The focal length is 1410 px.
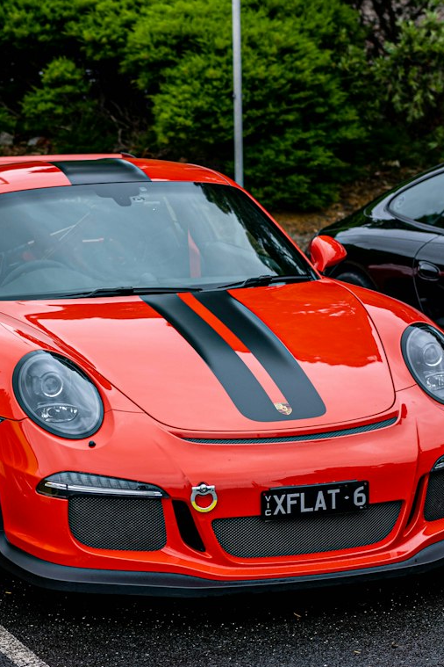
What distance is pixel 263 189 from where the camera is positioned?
1114cm

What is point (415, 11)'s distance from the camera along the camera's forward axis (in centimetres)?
1290

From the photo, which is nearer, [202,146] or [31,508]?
[31,508]

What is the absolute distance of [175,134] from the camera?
35.8 ft

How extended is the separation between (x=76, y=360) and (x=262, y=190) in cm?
653

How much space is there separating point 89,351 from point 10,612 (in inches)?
36.3

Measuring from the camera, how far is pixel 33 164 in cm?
627

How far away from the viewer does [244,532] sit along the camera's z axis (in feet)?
14.6

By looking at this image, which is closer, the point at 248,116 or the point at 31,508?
the point at 31,508

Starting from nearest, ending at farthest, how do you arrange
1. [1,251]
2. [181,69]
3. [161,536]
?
1. [161,536]
2. [1,251]
3. [181,69]

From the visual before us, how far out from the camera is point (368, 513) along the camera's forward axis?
457cm

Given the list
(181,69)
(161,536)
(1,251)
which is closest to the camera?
(161,536)

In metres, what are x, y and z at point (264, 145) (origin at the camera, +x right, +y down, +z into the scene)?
(0.33, -1.48, 11.17)

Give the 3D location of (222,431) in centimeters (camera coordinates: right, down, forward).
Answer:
(0, 31, 452)

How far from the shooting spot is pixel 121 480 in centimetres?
443

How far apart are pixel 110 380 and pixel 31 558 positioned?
2.09ft

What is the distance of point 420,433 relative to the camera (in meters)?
4.73

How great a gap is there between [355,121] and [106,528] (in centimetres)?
766

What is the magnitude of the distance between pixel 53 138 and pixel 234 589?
8.14 meters

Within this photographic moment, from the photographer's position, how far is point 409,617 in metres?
4.69

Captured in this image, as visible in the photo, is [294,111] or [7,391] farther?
[294,111]

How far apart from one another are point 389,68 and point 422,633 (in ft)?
26.6

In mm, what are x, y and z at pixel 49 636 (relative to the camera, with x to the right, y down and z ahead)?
(-556, 976, 4550)
